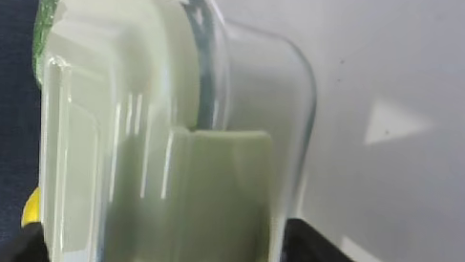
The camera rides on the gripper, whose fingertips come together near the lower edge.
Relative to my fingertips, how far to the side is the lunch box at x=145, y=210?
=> 0.4 centimetres left
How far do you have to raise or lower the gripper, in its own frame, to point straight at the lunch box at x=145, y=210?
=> 1.6 centimetres up
